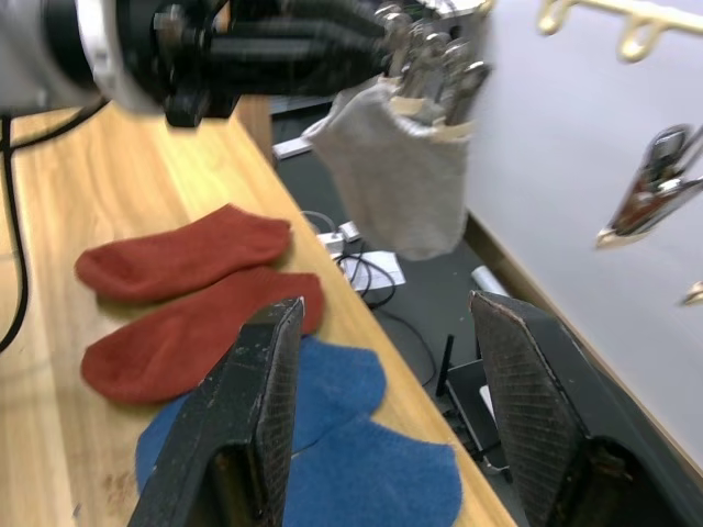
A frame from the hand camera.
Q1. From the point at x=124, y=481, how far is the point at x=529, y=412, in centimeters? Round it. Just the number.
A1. 31

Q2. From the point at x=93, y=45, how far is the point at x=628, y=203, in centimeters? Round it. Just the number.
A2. 22

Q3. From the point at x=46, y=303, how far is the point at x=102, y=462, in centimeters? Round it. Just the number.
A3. 16

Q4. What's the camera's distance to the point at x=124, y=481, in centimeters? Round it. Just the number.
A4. 28

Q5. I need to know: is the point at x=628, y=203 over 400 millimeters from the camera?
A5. No

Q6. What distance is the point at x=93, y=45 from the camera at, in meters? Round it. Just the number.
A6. 0.16

